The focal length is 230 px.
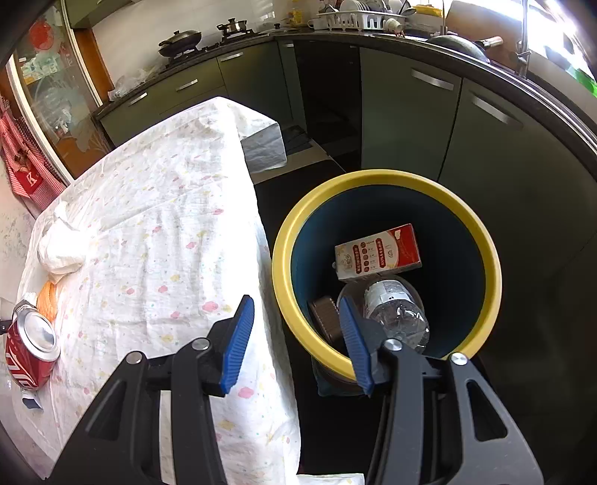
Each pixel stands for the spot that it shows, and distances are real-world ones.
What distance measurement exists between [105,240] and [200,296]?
178 millimetres

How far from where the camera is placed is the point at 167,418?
0.100 m

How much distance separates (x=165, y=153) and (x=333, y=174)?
3.478 ft

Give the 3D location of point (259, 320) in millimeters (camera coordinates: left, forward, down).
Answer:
(25, 155, 53)

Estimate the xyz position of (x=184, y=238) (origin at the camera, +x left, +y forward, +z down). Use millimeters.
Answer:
(96, 182, -6)

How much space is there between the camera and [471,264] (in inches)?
8.02

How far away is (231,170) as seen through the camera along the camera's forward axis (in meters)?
0.231

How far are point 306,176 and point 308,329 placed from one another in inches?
46.87

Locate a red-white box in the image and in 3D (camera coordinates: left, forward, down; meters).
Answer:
[377,252], at (-0.106, 0.286, 0.009)

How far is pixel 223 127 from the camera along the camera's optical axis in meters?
0.288

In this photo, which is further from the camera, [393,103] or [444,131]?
[393,103]

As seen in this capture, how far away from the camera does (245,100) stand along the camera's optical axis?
4.261 feet

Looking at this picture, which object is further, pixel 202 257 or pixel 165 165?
pixel 165 165

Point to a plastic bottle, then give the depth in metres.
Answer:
[396,310], 0.186 metres

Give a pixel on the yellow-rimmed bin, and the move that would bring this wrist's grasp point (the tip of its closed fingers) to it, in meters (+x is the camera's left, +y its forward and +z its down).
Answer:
(373, 179), offset (-0.092, 0.128, -0.115)

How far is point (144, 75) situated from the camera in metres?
1.058

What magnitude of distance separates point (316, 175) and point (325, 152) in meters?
0.241

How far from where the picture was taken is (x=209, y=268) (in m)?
0.160

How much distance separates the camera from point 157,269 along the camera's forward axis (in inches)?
6.63

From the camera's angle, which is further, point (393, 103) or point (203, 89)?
point (203, 89)
